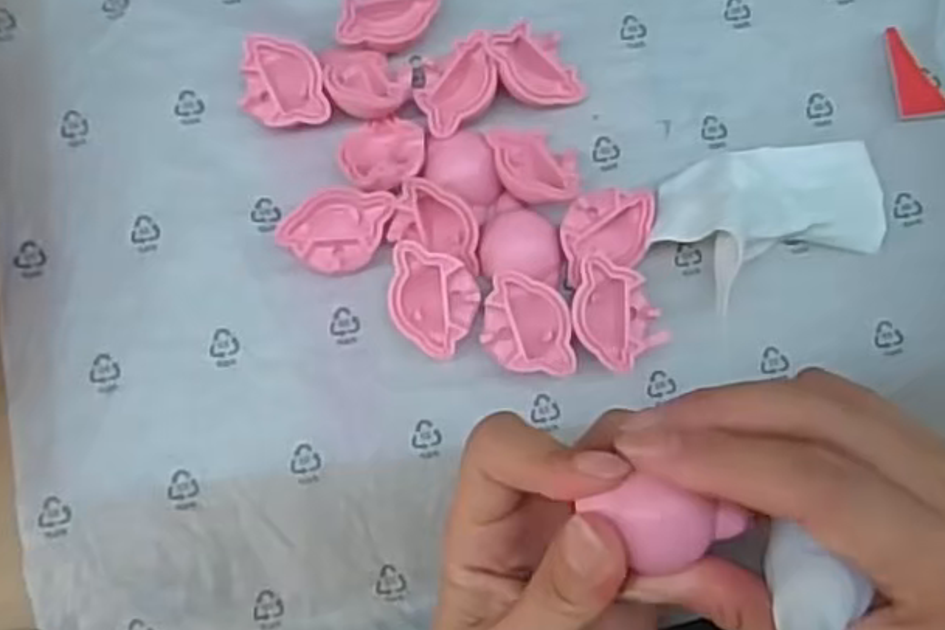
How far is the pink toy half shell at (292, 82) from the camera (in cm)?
32.9
